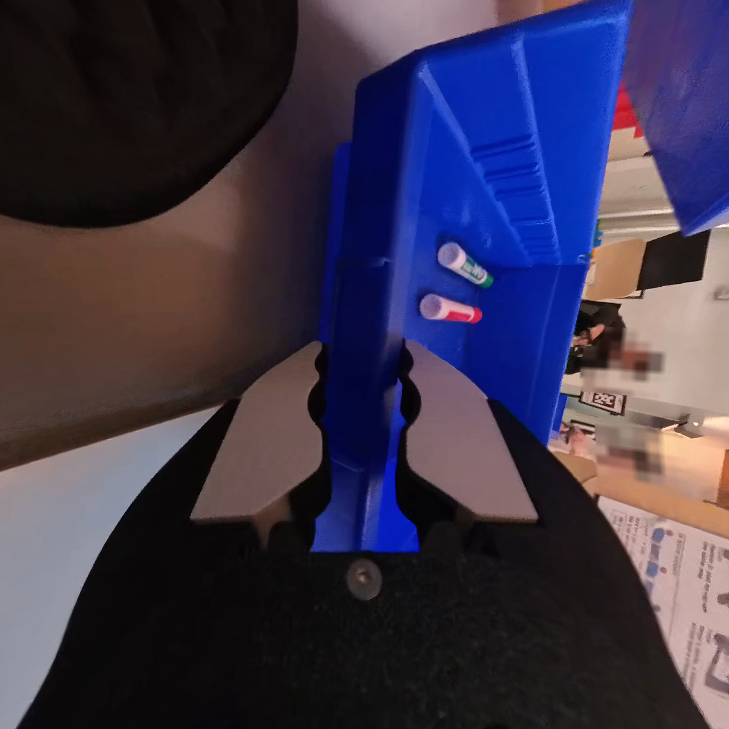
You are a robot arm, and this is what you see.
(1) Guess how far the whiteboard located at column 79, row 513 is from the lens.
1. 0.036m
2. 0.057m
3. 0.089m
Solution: 3
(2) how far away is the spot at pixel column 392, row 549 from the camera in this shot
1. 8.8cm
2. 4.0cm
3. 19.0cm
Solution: 3
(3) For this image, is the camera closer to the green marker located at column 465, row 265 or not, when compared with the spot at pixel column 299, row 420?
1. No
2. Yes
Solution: 1
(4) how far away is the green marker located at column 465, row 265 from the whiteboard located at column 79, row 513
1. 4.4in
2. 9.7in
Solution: 2
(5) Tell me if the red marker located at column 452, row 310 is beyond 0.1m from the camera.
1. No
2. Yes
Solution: 2
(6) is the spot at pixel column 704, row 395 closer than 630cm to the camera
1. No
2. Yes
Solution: 2
